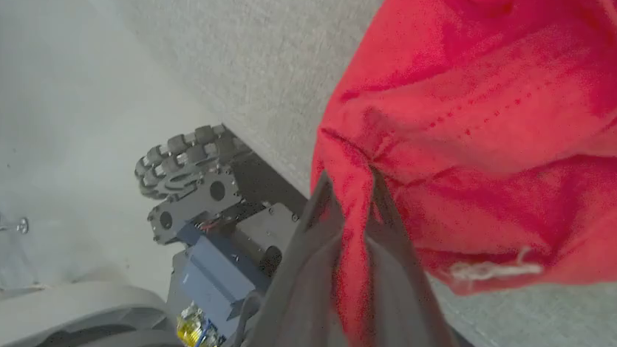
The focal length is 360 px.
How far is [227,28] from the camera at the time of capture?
0.182m

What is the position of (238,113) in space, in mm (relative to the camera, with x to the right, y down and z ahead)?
(-34, -30, 179)

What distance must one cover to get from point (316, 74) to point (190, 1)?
0.282 feet

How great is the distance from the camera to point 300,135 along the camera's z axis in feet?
0.557

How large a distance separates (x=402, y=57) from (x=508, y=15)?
0.031 metres

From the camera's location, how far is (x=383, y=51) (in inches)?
4.17

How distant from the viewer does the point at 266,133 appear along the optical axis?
0.174m

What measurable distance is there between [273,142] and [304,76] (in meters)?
0.034

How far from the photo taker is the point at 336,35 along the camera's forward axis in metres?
0.150

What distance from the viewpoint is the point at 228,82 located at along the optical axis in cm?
18.6

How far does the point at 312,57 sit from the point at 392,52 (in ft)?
0.202

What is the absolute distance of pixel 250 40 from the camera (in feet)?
0.583

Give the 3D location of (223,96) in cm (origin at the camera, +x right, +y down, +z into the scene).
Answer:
(-4.2, -3.9, 18.3)

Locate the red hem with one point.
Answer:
(565, 61)

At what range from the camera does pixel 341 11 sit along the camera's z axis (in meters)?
0.145
